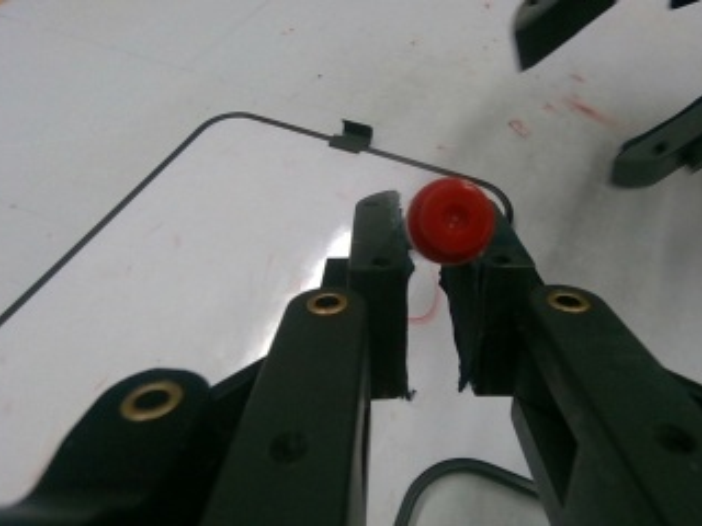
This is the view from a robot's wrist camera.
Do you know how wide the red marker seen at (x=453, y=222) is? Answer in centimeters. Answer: 1.5 centimeters.
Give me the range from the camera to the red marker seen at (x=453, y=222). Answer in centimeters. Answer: 8.7 centimeters.
